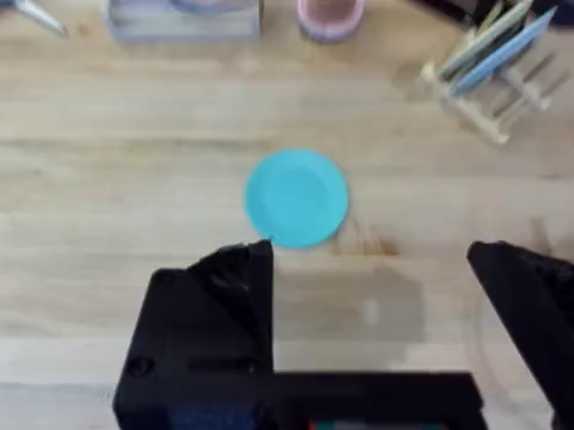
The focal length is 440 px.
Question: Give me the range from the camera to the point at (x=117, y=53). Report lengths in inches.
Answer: 21.0 inches or so.

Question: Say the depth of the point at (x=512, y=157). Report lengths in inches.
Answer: It's 19.9 inches away.

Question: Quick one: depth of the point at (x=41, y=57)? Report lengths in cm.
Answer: Looks like 53.2 centimetres.

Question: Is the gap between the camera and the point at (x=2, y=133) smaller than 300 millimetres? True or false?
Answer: false

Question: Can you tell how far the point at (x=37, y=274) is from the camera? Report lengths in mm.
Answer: Estimated at 472 millimetres.

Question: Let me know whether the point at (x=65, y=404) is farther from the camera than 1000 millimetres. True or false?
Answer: false

